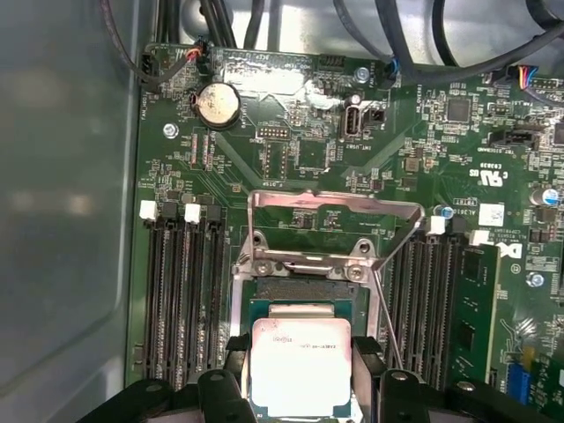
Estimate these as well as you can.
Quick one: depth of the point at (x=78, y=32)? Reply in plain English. The estimated depth of the point at (x=78, y=32) from the camera is 0.123 meters.
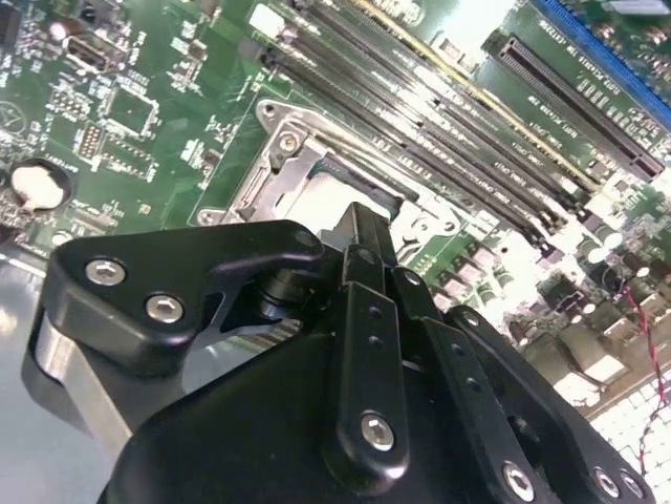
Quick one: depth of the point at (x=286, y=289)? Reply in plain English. The estimated depth of the point at (x=286, y=289) from the camera is 0.108 meters.
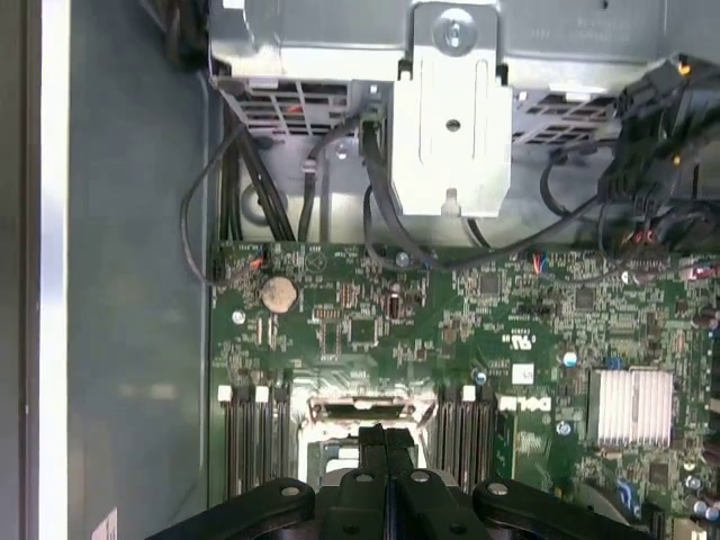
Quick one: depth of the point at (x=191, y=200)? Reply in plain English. The estimated depth of the point at (x=191, y=200) from the camera is 0.229 meters.
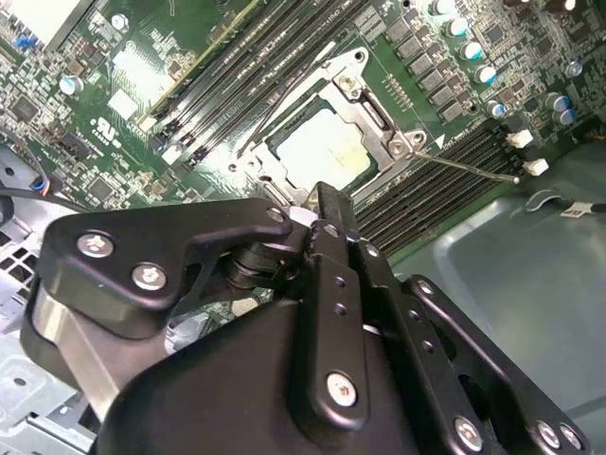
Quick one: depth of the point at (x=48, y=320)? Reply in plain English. The estimated depth of the point at (x=48, y=320) from the camera is 0.071 meters.
